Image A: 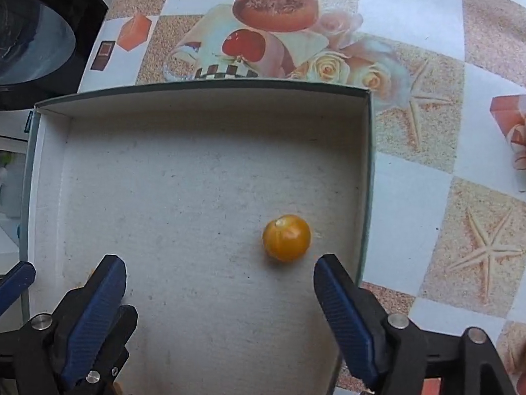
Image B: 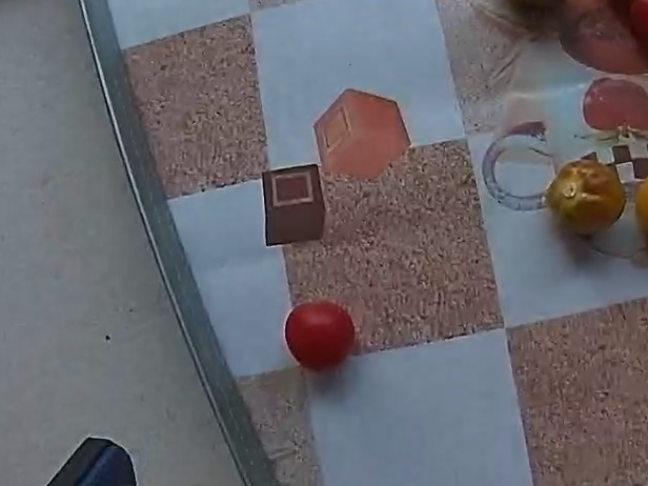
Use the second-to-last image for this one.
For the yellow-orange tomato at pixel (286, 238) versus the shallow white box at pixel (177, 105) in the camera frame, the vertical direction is down.
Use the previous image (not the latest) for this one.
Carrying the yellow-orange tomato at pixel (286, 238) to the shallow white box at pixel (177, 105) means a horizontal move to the left in the frame.
